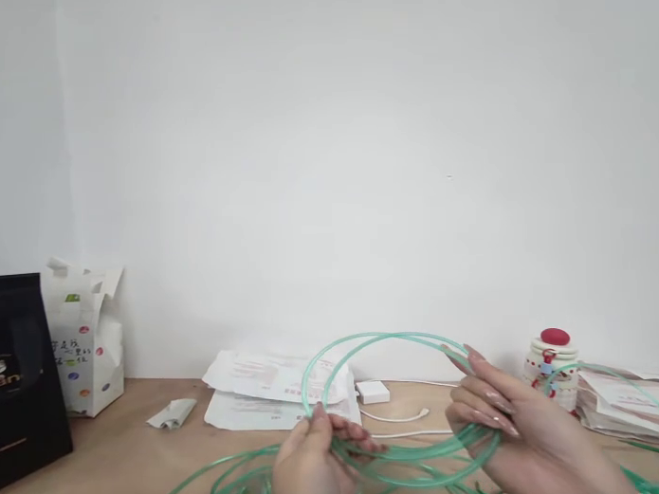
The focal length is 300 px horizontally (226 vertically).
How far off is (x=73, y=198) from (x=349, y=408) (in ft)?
2.37

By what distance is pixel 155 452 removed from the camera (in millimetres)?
381

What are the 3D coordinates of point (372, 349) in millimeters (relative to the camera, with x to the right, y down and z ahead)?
(98, 307, 657)

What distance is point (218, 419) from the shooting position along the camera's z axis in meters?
0.44

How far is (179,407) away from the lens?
18.55 inches

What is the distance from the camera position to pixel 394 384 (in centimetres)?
55.1

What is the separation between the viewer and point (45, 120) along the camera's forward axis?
1.811ft

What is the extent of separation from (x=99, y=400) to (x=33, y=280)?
0.29m

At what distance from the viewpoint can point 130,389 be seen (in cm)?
53.9

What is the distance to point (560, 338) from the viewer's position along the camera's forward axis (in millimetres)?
503

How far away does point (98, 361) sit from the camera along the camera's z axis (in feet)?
1.52

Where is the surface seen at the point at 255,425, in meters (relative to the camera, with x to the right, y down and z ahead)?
(-0.116, 0.373, 0.442)

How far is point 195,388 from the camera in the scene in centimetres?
56.4

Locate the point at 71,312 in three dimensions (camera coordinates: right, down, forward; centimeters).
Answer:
(-41.5, 13.9, 46.3)
